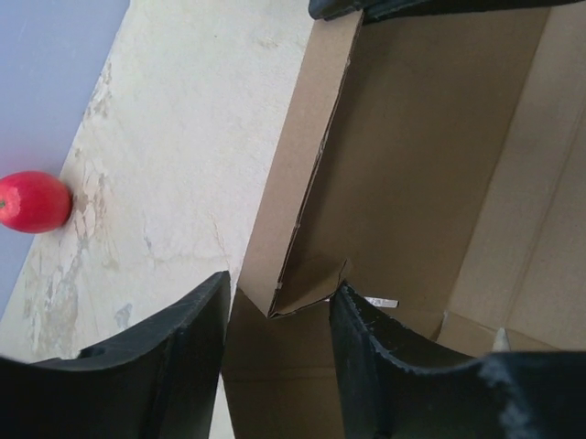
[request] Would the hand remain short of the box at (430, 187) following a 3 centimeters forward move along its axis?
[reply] Yes
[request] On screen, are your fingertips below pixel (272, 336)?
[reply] No
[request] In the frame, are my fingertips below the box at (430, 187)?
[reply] Yes
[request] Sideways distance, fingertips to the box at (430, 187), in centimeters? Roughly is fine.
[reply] Right by 7 centimeters
